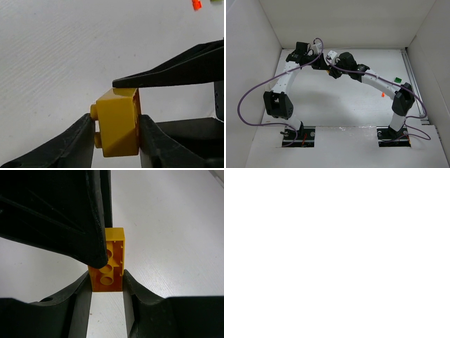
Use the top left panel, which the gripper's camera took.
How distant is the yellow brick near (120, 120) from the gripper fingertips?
Estimated at 24 mm.

